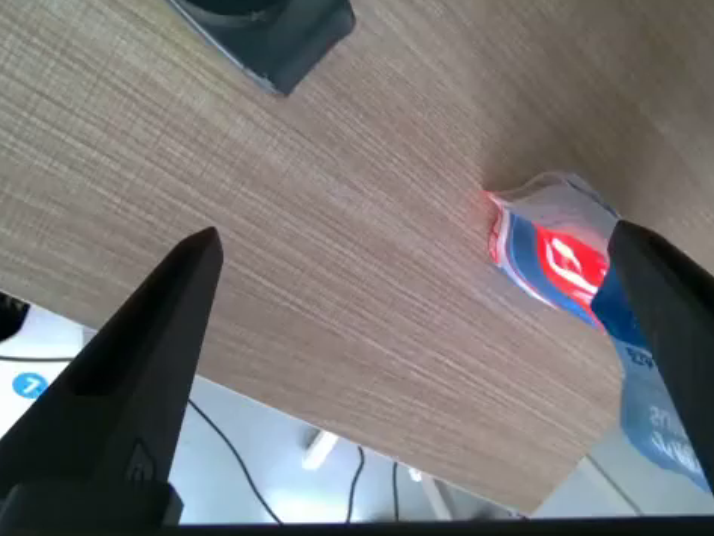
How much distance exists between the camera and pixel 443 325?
0.30 metres

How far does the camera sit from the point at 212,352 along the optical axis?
0.27 meters

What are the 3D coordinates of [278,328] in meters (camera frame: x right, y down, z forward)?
(-0.043, 0.034, 0.278)

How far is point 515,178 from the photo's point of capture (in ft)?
0.91

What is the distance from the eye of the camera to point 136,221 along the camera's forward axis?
24.0 centimetres

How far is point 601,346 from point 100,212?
12.52 inches

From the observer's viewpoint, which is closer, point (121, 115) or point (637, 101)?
point (121, 115)

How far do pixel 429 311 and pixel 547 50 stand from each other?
0.16m

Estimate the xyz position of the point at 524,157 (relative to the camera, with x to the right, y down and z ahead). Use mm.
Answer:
(94, -62, 273)

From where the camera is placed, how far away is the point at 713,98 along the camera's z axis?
0.935 feet

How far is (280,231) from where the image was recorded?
257 mm

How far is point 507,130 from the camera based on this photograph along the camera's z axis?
10.41 inches

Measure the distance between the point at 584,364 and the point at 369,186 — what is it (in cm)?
20.4

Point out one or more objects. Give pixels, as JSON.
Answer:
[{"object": "red-blue packet", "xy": [553, 261]}]

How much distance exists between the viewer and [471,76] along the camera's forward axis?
24.9 cm

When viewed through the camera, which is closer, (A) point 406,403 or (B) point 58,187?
(B) point 58,187

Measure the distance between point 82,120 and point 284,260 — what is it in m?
0.11

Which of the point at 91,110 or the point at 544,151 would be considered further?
the point at 544,151
